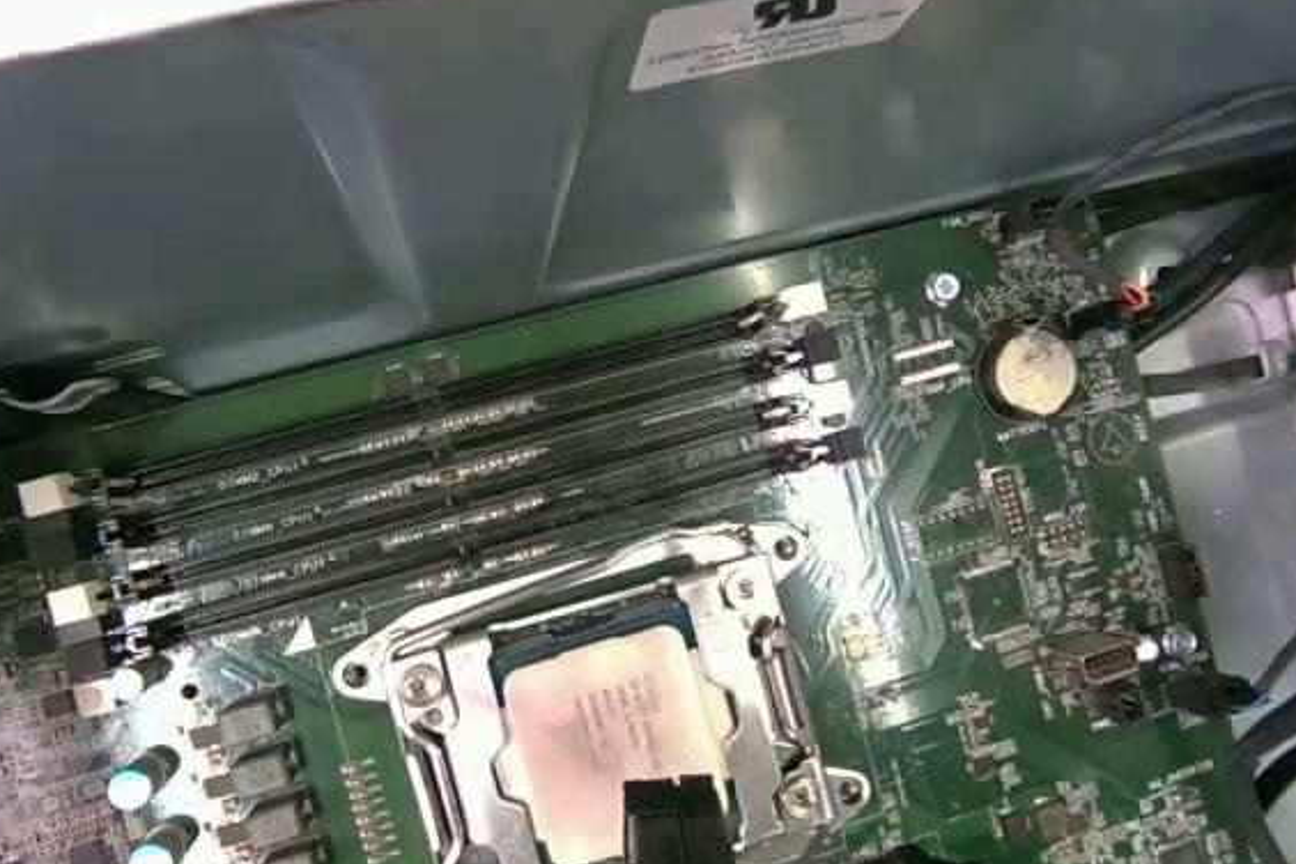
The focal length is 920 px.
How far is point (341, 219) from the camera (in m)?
0.11
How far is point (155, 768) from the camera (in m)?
0.18
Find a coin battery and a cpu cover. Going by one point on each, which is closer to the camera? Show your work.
Coin battery: at (1019, 371), depth ≈ 20.3 cm
Cpu cover: at (437, 768), depth ≈ 18.3 cm
Compare the depths: 18.3 < 20.3
Answer: cpu cover
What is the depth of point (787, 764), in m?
0.20
